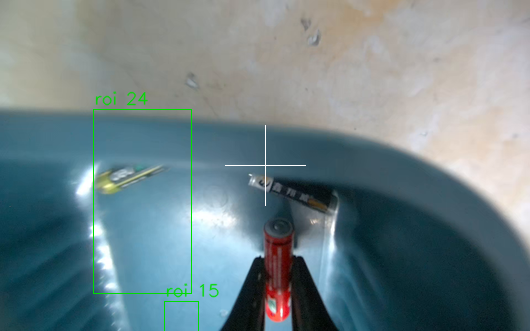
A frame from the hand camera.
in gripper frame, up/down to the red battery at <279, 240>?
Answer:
Around 2.7cm up, I think.
